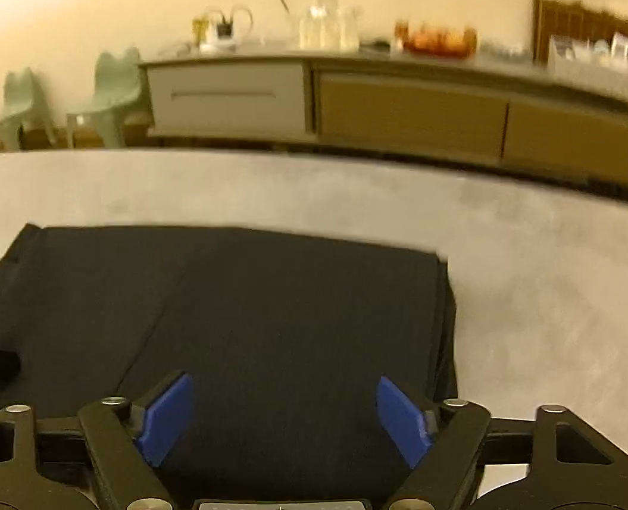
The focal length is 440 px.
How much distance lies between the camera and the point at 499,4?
1296 mm

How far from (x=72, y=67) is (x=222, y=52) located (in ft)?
3.33

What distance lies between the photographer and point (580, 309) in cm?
26.9

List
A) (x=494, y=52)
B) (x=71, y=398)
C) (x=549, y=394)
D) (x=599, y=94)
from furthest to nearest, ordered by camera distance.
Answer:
(x=494, y=52) → (x=599, y=94) → (x=549, y=394) → (x=71, y=398)

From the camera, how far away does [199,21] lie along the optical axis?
5.066ft

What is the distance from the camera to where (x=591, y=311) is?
0.27 m

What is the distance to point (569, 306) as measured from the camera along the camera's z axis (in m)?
0.27

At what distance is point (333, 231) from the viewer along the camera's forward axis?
1.145 ft

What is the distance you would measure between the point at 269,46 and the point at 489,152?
0.81m

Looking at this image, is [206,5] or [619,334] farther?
[206,5]

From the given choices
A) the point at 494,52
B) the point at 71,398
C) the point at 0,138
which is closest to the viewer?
the point at 71,398

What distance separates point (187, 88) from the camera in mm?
1416

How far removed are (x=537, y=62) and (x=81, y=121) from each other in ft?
5.68

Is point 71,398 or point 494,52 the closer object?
point 71,398

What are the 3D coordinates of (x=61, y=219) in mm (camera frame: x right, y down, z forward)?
(-253, -40, 392)

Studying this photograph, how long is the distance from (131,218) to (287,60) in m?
1.06

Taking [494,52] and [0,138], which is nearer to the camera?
[494,52]

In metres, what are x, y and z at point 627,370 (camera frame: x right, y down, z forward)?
(0.200, 0.068, 0.221)

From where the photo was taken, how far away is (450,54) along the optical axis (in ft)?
4.04

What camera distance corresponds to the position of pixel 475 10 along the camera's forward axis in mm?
1333

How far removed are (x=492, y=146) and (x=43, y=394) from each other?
129.2 cm

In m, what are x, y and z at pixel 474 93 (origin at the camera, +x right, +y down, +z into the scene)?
(0.462, -0.468, 1.154)

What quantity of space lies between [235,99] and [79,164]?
3.172 ft
